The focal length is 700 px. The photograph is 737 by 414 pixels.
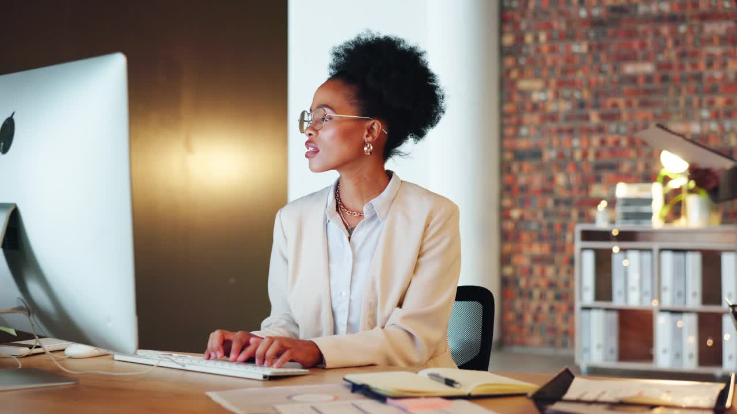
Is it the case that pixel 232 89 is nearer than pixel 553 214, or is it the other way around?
pixel 232 89

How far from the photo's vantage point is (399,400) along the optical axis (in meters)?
0.98

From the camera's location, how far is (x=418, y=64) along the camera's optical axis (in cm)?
195

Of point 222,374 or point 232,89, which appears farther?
point 232,89

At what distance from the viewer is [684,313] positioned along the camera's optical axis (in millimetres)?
4441

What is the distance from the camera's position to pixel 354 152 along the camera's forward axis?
1804 mm

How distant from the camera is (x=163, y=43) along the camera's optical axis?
92.7 inches

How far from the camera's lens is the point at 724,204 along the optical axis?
4914 millimetres

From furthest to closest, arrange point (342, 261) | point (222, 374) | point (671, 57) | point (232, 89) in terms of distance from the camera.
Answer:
point (671, 57) > point (232, 89) > point (342, 261) > point (222, 374)

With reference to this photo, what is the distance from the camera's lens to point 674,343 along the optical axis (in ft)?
14.5

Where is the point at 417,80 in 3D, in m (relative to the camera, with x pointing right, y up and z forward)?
(0.14, 0.35, 1.93)

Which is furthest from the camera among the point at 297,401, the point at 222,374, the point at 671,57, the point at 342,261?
the point at 671,57

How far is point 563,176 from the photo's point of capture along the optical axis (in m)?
5.25

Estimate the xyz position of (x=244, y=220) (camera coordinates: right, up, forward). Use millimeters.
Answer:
(-483, -53, 2738)

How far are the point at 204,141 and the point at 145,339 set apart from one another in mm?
714

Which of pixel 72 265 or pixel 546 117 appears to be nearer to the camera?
pixel 72 265

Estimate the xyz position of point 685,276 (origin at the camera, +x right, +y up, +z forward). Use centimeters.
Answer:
(199, -44, 441)

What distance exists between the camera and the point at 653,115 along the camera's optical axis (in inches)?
202

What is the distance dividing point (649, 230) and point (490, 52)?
1.74 meters

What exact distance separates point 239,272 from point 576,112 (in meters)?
3.39

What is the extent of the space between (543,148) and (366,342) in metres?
4.16

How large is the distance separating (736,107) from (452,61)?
80.5 inches

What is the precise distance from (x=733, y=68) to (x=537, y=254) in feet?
6.28
